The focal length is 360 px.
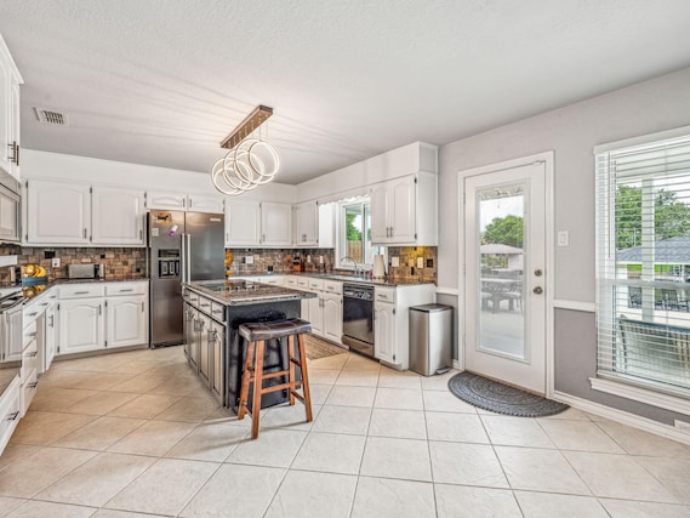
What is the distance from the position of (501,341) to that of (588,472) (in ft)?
4.67

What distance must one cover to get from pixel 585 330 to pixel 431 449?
157cm

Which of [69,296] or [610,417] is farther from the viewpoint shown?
[69,296]

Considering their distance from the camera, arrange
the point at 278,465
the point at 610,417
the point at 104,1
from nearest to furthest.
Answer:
the point at 104,1 < the point at 278,465 < the point at 610,417

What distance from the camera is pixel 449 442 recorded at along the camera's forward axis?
7.53 feet

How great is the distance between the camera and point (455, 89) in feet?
8.43

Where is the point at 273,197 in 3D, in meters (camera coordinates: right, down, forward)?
(-1.16, -1.01, 5.90)

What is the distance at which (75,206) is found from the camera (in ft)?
14.6

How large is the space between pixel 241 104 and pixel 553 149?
2572mm

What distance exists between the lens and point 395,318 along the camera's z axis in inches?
145

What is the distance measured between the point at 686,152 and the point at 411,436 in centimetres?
258

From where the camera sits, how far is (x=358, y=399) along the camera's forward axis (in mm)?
2982

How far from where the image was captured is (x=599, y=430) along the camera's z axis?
2406mm

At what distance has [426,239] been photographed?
383 centimetres

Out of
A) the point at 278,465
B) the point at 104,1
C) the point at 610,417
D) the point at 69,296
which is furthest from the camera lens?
the point at 69,296

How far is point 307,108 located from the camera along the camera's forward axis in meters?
2.95

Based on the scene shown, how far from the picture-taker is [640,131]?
241 cm

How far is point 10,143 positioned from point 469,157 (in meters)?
3.58

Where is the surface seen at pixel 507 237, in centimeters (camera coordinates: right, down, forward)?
(151, -20, 325)

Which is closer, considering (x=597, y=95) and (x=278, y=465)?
(x=278, y=465)

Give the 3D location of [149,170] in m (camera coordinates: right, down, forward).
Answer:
(-2.59, -1.18, 4.87)

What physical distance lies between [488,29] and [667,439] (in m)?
2.79

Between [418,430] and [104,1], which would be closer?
[104,1]
